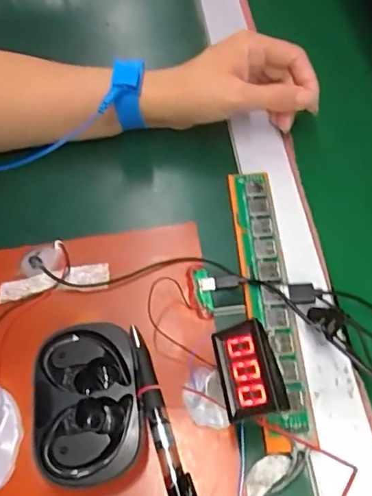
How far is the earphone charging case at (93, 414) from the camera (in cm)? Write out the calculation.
Endpoints: (87, 323), (86, 486)
Actual size ≈ 9.3 cm
Size in the image = √((87 - 86)² + (486 - 323)²) = 163 px
Focal length ≈ 510 px
Depth = focal length · actual size / size in the image = 510 · 9.3 / 163 = 29.1 cm
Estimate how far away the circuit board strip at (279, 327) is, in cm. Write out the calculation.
Endpoints: (252, 174), (291, 449)
Actual size ≈ 18.2 cm
Size in the image = √((291 - 252)² + (449 - 174)²) = 278 px
Depth = focal length · actual size / size in the image = 510 · 18.2 / 278 = 33.4 cm
